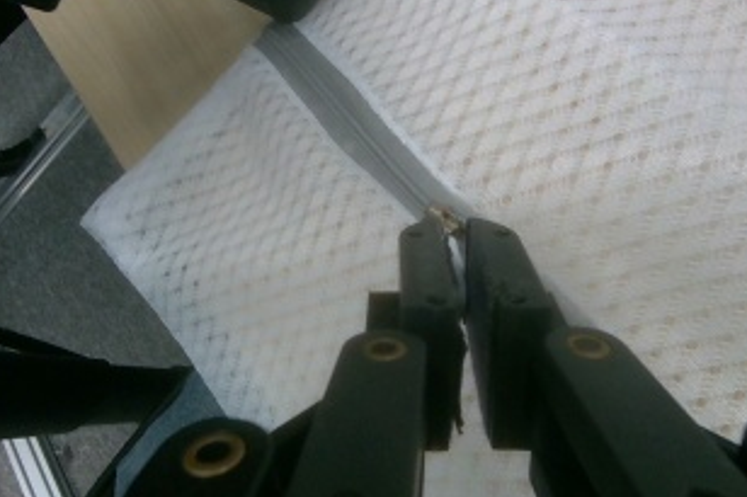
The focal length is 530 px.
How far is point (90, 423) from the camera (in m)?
0.36
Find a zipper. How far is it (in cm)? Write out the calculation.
Location: (338, 105)
Edge pixels: (340, 149), (378, 114)
Apparent size = √((378 - 340)² + (149 - 114)²) = 52 px
Real size ≈ 1.6 cm
Distance from the camera = focal length × real size / apparent size = 530 × 1.6 / 52 = 16.3 cm
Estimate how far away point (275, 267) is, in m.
0.17
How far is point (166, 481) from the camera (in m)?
0.05
